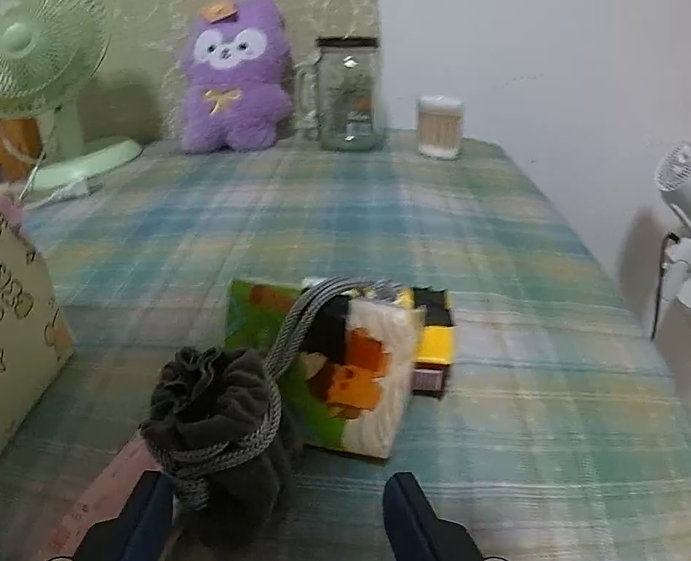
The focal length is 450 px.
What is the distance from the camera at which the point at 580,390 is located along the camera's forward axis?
19.5 centimetres

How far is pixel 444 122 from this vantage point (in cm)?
49.9

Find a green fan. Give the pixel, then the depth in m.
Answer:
(27,50), 0.364 m

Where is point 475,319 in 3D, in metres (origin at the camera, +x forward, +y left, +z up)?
(0.241, -0.072, -0.019)

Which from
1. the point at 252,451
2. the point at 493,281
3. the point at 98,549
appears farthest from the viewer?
the point at 493,281

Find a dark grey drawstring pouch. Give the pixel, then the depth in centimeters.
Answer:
[220, 431], 10.6 centimeters

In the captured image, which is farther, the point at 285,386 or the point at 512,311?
the point at 512,311

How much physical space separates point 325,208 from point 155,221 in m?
0.144

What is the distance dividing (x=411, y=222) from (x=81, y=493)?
29.0 cm

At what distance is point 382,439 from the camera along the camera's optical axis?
0.149 metres

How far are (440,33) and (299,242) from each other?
432mm

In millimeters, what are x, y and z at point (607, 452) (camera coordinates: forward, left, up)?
(163, -120, -68)

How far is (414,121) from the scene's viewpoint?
2.016ft

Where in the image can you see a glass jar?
(350, 93)

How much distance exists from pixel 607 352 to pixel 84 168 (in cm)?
59.3

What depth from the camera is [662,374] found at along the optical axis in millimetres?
207

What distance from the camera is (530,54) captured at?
0.548 metres

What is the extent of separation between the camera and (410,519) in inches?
3.42

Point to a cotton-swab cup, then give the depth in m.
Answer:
(439, 126), 0.503 m

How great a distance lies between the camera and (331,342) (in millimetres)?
156

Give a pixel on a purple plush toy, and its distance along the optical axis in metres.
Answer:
(234, 75), 0.499 metres

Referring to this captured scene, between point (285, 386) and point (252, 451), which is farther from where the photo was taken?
point (285, 386)
